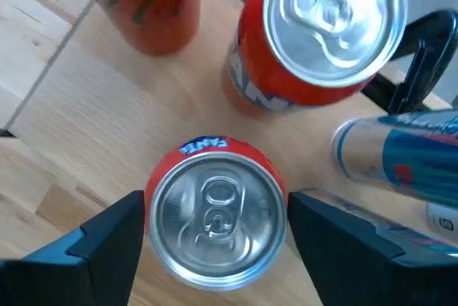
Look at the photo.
- Which edge of the image, right or left, should be trimmed inward to remove the red can at (156, 22) while keeping the blue can at (400, 153)?
= left
- If the red can at (156, 22) is dragged toward the blue can at (400, 153), which side of the red can at (156, 22) trails, left or right?
= left
